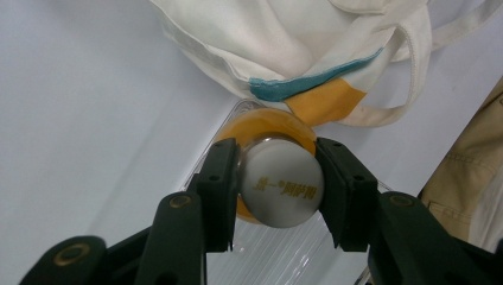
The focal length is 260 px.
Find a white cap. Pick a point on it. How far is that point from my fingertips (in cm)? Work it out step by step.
Where the fingertips would meet: pixel (273, 159), depth ≈ 11.4 cm
White cap: pixel (281, 178), depth ≈ 8.8 cm
Ahead = object depth − fingertip depth = 8.8 − 11.4 = -2.6 cm
Right of the fingertips ≈ 0.1 cm
Down from the fingertips ≈ 0.5 cm
Straight-line distance = √(ahead² + right² + down²) = √((-2.6)² + 0.1² + 0.5²) = 2.6 cm
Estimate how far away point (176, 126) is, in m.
0.249
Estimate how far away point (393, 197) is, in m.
0.071
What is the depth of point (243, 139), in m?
0.121
